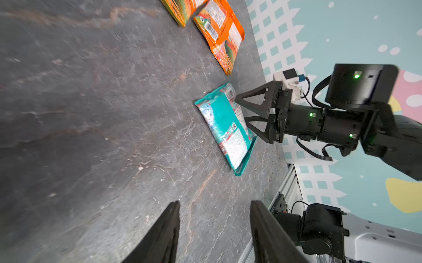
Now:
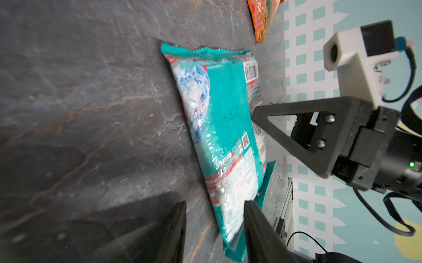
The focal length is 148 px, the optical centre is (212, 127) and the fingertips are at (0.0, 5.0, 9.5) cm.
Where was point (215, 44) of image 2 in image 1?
[196, 91]
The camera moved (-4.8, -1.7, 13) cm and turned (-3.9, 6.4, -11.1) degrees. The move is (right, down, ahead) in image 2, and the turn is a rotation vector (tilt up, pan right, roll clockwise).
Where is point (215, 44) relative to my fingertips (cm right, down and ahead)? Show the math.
Match in image 1: (196, 91)
Lens distortion: small
With the camera's turn undone = (196, 91) rotated by (3.9, -6.4, 11.1) degrees = (187, 75)
Parallax in y = 75 - 44 = 31 px
Pixels from centre = 75 - 127 = -52 px
Depth = (focal length × move down - pixels from centre × move ahead) / parallax = (148 × (-1.7) - (-52) × 13) / 31 = (-251.6 - (-676)) / 31 = 424.4 / 31 = 13.7 cm
Right of the camera ≈ 0.3 cm
Down from the camera ≈ -7.3 cm
From the fingertips = (right, down, depth) - fingertips = (0.3, -7.3, 13.7) - (0.0, 5.0, 9.5) = (0.3, -12.3, 4.2) cm
Between the fingers? no
